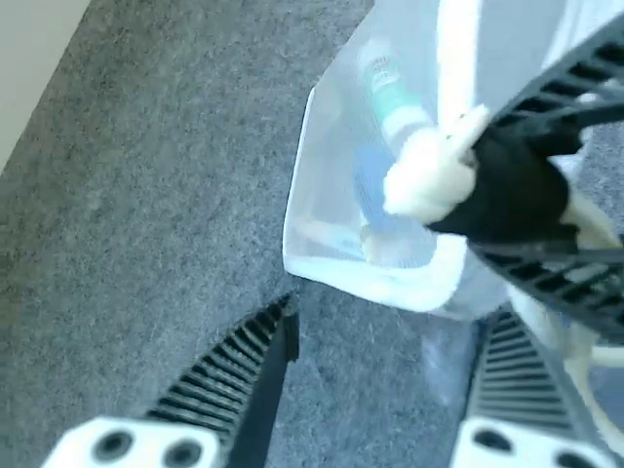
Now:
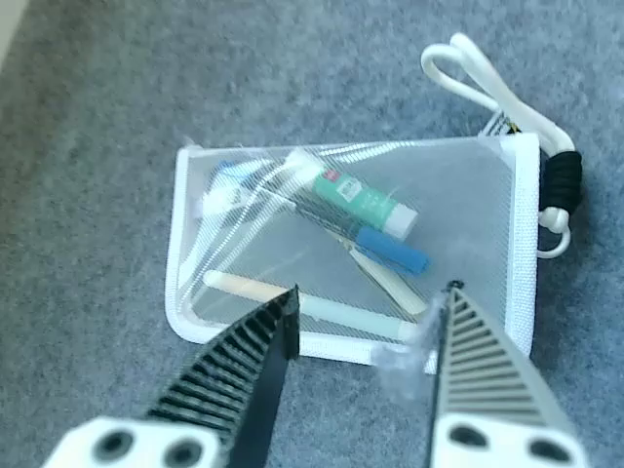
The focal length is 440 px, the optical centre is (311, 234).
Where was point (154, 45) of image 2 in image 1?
[184, 112]
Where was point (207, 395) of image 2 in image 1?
on the gripper
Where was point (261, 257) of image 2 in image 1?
hidden
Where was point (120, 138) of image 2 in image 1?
[146, 201]
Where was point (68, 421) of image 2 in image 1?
out of view
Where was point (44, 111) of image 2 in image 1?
[70, 167]
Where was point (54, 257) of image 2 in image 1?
[71, 315]
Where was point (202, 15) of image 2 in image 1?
[233, 86]
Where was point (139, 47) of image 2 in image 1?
[169, 112]
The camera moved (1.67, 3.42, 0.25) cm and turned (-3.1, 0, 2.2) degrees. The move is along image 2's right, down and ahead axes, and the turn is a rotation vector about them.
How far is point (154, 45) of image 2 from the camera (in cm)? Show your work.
Match in image 1: (184, 112)
Lens distortion: small
Corrected for the turn = (184, 112) rotated by (3.1, 0, -2.2) degrees = (177, 91)
Disparity in y = 91 - 45 = 46 px
Pixels from centre = 91 - 234 = -143 px
Depth = (focal length · move down - pixels from centre · move ahead) / disparity = (440 · 3.42 - (-143) · 0.25) / 46 = (1504.8 - (-35.75)) / 46 = 1540.55 / 46 = 33.5 cm
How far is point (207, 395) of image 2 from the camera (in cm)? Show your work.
Match in image 1: it moves with the camera, so can't triangulate
Estimated depth ≈ 9.2 cm
